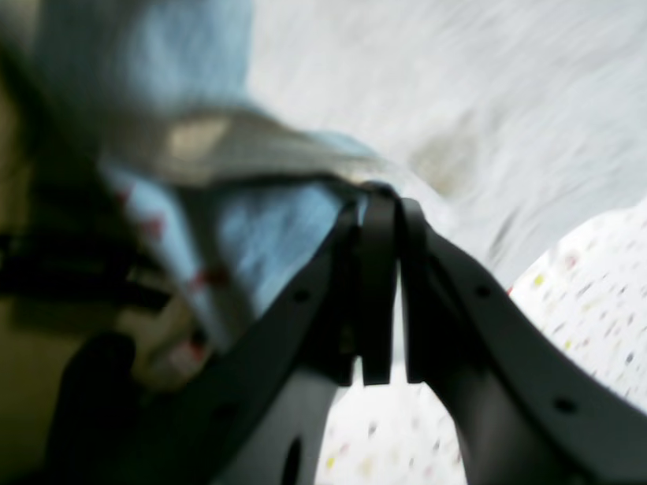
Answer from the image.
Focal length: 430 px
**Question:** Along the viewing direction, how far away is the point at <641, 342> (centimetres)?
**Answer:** 38.9 cm

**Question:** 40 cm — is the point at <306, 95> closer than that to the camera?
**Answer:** Yes

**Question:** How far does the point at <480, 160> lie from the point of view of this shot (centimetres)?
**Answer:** 19.9 cm

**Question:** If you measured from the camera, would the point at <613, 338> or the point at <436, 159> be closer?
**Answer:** The point at <436, 159>

